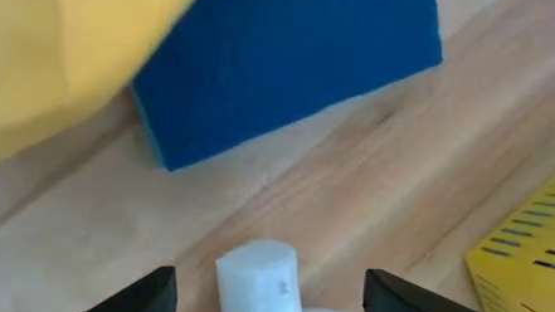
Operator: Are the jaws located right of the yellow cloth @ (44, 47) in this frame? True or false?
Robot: True.
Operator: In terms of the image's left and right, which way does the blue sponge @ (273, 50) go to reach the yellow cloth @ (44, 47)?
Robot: Left.
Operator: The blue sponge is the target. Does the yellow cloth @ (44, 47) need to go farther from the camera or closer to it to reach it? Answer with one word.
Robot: Farther.
